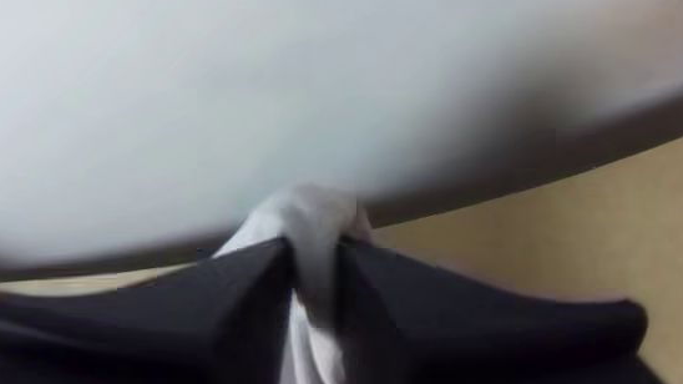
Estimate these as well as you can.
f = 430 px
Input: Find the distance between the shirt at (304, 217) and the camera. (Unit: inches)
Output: 4 inches
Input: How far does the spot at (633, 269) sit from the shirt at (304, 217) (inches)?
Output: 6 inches
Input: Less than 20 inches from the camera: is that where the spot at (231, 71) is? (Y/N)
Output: Y
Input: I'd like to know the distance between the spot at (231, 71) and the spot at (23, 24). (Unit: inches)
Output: 4 inches
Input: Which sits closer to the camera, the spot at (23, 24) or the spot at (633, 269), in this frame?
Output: The spot at (23, 24)
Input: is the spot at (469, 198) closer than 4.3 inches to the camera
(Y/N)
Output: N
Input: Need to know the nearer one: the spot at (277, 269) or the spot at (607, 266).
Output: The spot at (277, 269)
